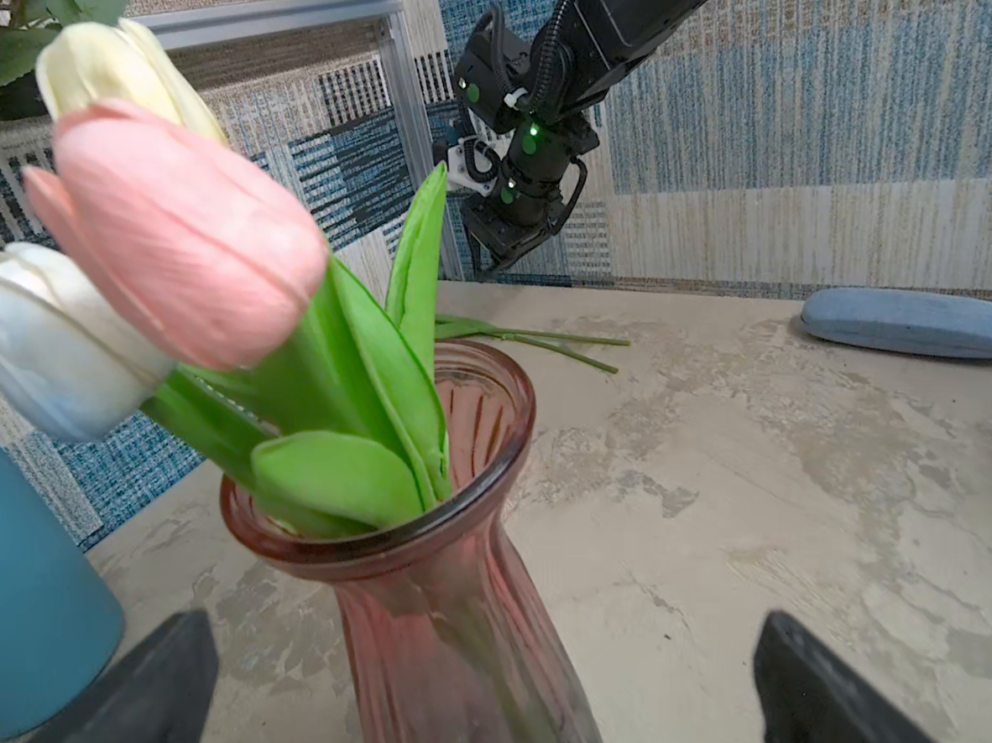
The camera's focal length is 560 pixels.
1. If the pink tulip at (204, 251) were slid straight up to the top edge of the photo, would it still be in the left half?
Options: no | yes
yes
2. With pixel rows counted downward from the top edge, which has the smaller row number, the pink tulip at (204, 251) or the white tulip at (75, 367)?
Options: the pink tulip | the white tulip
the pink tulip
